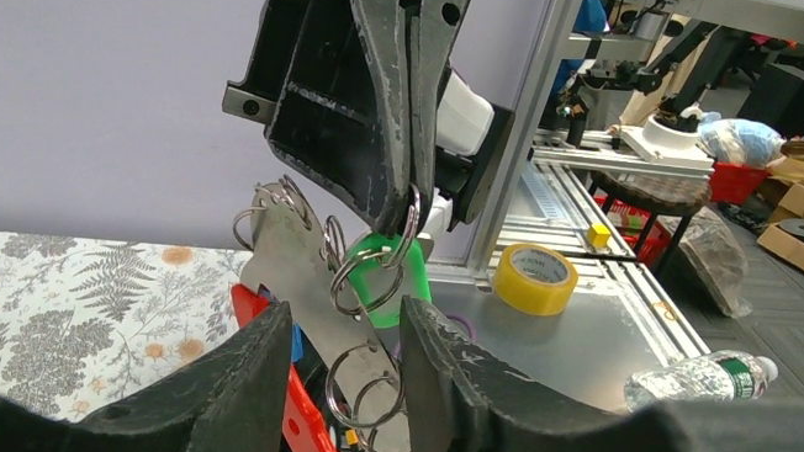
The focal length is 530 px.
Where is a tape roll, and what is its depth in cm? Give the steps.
Pixel: (535, 275)
Endpoints: (499, 266), (571, 294)
Span in pixels = sqrt((571 - 499)^2 + (294 - 266)^2) = 77 px
Actual span: about 10.1 cm
Distance = focal length * actual span / span in pixels = 530 * 10.1 / 77 = 69.5 cm
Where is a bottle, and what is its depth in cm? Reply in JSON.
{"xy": [720, 376], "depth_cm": 58.2}
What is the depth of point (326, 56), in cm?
18.3
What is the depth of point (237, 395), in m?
0.082
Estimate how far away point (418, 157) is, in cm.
14.5
